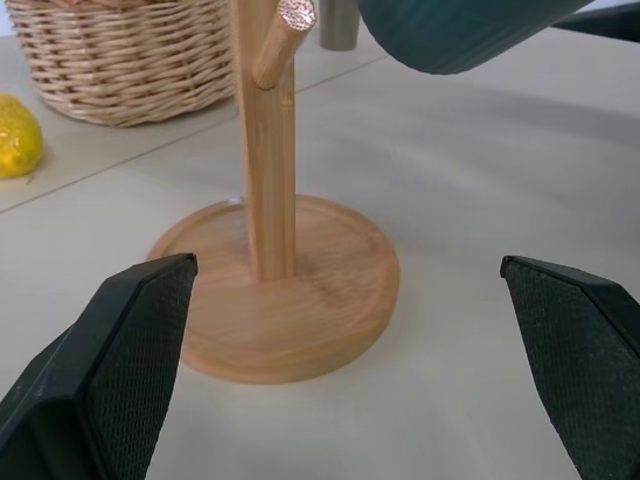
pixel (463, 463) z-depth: 6.5 in
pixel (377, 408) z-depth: 7.4 in
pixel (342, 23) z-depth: 20.9 in
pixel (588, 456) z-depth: 2.9 in
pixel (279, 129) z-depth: 7.1 in
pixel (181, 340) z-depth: 3.7 in
